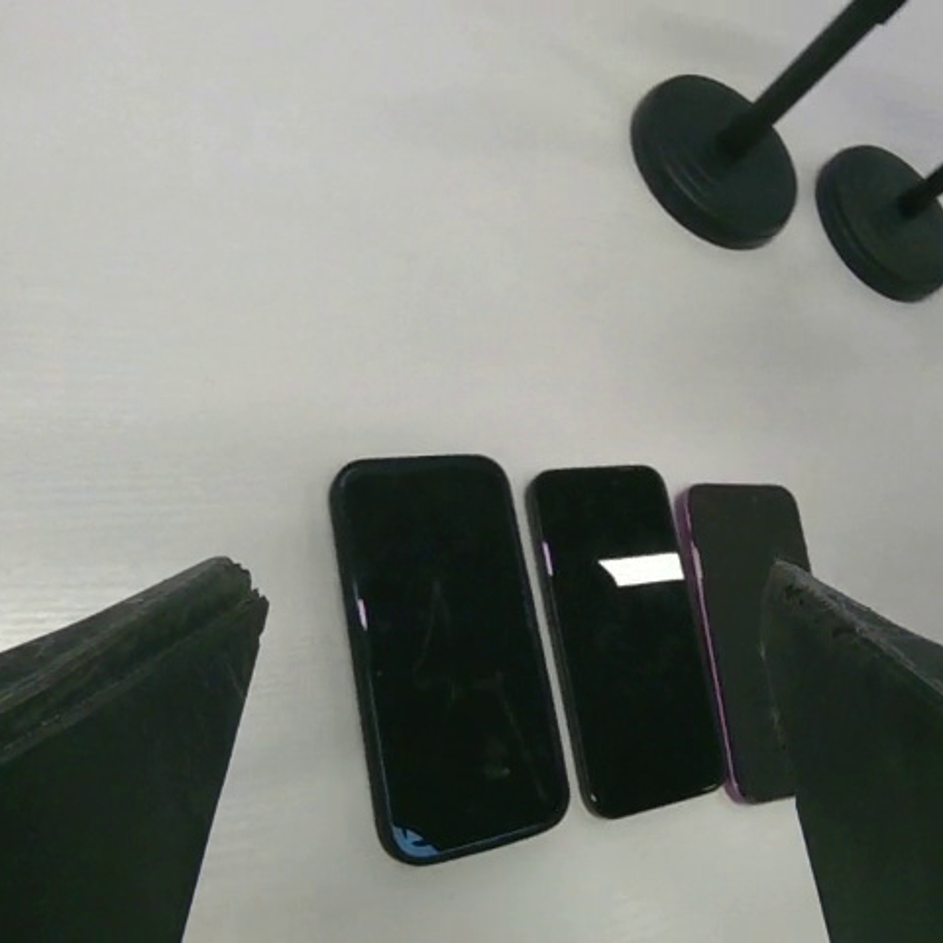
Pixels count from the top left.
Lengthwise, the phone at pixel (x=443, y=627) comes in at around 5.9 inches.
